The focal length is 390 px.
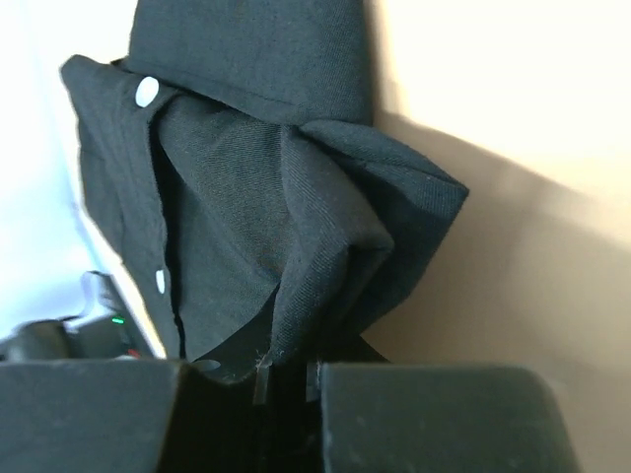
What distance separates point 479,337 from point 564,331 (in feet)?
0.068

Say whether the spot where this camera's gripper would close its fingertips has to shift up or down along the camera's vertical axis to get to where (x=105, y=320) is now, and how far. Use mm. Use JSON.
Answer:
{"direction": "down", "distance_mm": 91}

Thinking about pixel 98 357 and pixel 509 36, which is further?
pixel 98 357

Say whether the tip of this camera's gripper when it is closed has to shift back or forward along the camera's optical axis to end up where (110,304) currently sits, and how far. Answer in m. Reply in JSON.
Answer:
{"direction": "forward", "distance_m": 0.371}

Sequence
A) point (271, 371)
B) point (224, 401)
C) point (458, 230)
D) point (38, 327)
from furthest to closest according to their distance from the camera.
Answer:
point (38, 327)
point (458, 230)
point (271, 371)
point (224, 401)

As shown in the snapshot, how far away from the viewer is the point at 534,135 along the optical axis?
0.075m

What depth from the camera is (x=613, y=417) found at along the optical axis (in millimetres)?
79

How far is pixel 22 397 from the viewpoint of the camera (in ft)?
0.105

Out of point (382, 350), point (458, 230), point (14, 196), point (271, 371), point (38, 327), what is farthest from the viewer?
point (14, 196)

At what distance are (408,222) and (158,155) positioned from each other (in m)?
0.131

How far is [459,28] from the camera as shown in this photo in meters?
0.080

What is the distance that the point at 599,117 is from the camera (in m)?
0.067

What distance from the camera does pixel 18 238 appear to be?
66.3 cm

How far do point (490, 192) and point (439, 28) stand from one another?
37 mm

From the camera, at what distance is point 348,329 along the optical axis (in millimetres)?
95

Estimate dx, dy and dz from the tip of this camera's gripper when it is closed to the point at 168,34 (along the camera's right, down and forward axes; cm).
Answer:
(-5.7, -10.4, 1.2)

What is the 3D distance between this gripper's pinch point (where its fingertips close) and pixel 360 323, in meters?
0.050

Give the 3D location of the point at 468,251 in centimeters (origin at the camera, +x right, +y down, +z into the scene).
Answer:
(3.6, 0.3, 9.4)

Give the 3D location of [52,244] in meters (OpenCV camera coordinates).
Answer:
(-0.480, 0.010, 0.699)

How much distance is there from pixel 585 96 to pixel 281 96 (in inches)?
3.08

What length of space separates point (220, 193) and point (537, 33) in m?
0.104

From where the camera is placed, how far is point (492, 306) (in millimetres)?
93

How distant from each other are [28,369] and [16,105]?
702 millimetres

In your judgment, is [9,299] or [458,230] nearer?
[458,230]

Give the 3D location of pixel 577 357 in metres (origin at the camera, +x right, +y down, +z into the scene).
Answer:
(0.055, 0.025, 0.081)

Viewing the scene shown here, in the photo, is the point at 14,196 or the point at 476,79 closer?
the point at 476,79

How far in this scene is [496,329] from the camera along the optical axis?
0.308ft
